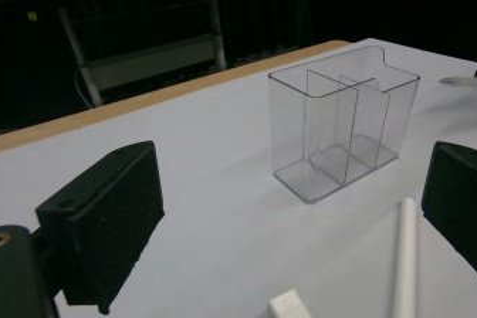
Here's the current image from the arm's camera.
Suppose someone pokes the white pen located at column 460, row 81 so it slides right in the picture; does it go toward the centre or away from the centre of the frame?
away from the centre

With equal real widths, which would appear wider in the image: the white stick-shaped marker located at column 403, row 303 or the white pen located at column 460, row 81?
the white stick-shaped marker

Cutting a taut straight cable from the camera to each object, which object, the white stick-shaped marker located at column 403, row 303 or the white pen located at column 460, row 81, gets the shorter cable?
the white stick-shaped marker

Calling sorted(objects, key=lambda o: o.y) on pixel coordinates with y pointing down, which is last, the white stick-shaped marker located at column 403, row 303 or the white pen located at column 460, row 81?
the white stick-shaped marker

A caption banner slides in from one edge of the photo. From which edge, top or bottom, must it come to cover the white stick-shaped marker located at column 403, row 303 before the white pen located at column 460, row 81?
bottom

